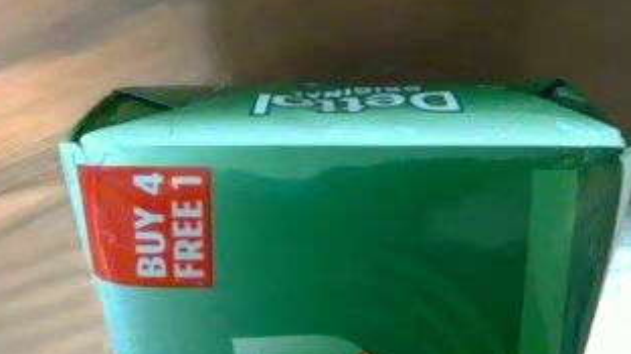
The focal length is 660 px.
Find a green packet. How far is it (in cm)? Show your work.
Location: (350, 237)
Endpoints: (105, 316), (592, 311)
Size in the image = sqrt((592 - 105)^2 + (316 - 311)^2) = 487 px
Physical size ≈ 4.9 cm
Depth = focal length * physical size / size in the image = 660 * 4.9 / 487 = 6.6 cm
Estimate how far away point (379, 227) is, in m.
0.061
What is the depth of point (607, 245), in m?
0.064
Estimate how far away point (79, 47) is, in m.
0.099
